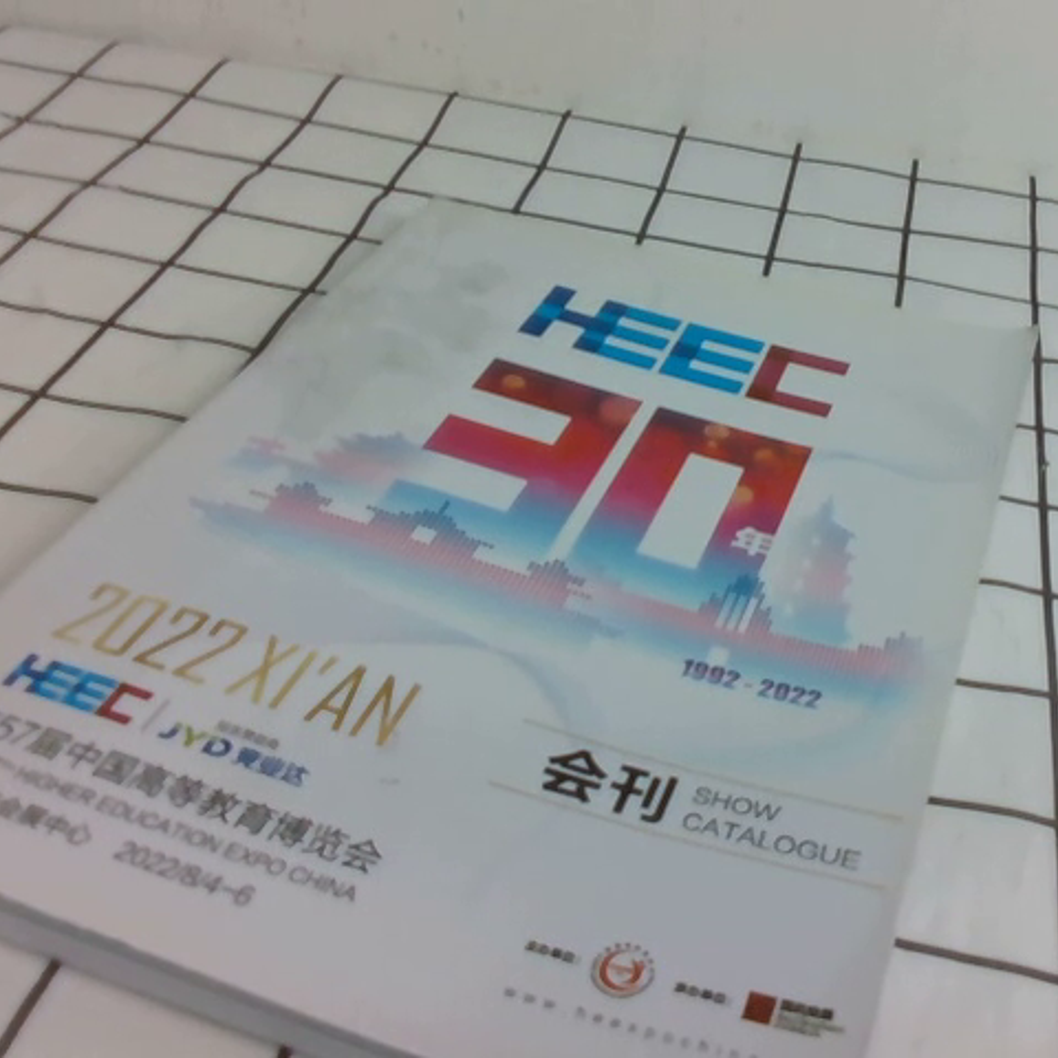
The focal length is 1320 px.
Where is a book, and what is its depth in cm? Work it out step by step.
Pixel: (534, 596)
Edges: (46, 551), (935, 749)
Size in the image = √((935 − 46)² + (749 − 551)²) = 911 px
True size ≈ 21.9 cm
Depth = focal length × true size / size in the image = 1320 × 21.9 / 911 = 31.7 cm
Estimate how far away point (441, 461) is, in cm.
36.6
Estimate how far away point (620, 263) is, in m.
0.459
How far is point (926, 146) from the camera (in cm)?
57.0
